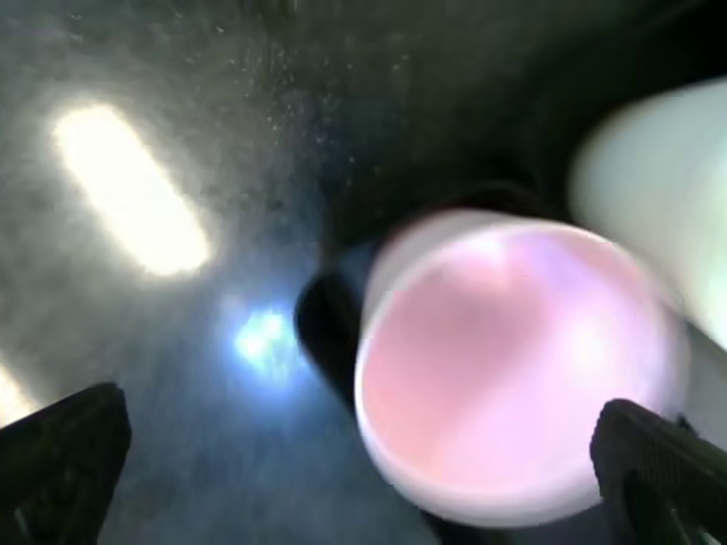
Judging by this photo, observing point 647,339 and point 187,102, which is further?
point 187,102

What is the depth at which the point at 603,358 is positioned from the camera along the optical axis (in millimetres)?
139

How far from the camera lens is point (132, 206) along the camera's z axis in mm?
188

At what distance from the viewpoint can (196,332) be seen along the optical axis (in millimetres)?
205

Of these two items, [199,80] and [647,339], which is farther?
[199,80]

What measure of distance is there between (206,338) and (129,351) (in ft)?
0.111

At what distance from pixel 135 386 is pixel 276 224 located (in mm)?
96

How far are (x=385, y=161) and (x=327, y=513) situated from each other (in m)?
0.168

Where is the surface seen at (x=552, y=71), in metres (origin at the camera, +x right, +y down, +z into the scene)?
(0.072, -0.077, 0.192)

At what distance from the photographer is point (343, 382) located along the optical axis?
21.7cm

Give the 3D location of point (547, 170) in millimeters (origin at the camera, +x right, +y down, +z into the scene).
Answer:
(73, -41, 201)

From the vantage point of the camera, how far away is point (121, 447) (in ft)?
0.319

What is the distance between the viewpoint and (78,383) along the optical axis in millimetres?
206

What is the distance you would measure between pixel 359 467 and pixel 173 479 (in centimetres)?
8.8

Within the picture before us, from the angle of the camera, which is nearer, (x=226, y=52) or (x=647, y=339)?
(x=647, y=339)

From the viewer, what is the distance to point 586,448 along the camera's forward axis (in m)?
0.133

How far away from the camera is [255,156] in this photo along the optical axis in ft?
0.618
